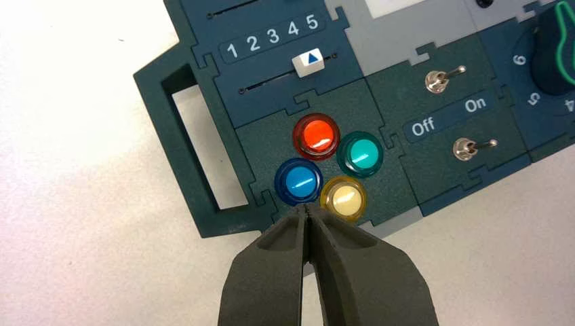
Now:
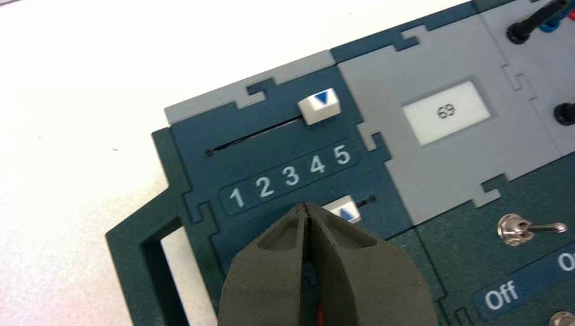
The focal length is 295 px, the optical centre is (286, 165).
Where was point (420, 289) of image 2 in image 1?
on the gripper
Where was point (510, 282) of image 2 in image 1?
[430, 118]
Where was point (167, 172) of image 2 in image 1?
[177, 30]
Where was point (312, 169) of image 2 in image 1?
[289, 31]
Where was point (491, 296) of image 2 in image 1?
[416, 126]
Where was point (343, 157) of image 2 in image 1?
[313, 24]
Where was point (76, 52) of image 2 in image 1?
out of view
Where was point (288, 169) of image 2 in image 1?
[271, 31]
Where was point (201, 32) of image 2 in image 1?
out of view
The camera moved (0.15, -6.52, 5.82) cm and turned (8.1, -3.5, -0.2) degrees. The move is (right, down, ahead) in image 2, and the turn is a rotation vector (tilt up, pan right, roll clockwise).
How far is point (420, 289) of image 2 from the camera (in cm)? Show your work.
In image 1: it moves with the camera, so can't triangulate
Depth by eye: about 7.0 cm
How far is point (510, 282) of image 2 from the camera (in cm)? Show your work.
In image 1: (430, 118)
Lens distortion: small
Without the rotation = (430, 118) rotated by (-8.1, 3.5, 0.2) degrees = (451, 160)
Shift in y = 160 - 282 = -122 px
Pixels from centre = 160 - 165 = -5 px
Depth = (focal length * move down - pixels from centre * move ahead) / shift = (295 * (-6.52) - (-5) * 5.82) / (-122) = (-1923.4 - (-29.1)) / (-122) = -1894.3 / (-122) = 15.5 cm
